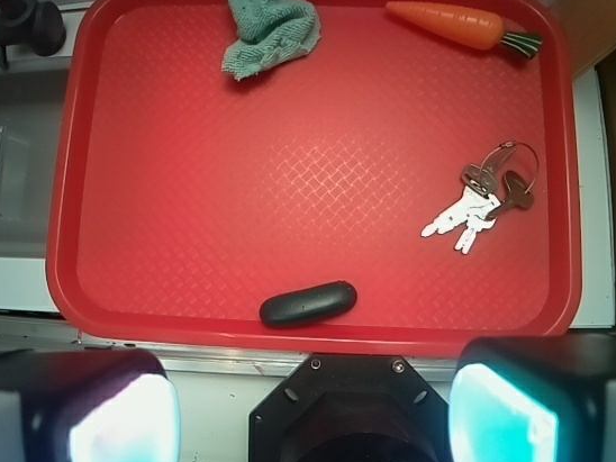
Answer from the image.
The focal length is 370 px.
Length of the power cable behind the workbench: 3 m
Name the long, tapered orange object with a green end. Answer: It is a carrot, possibly a toy one.
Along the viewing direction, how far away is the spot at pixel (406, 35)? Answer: That's 32.5 centimetres.
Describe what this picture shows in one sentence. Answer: A robot's gripper is above a red tray holding a green cloth, a carrot, a bunch of keys and a dark elongated object.
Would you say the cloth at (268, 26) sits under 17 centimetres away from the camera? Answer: no
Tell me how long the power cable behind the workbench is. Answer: The power cable behind the workbench is 3 m long.
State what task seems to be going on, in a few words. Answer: Picking up objects from a tray.
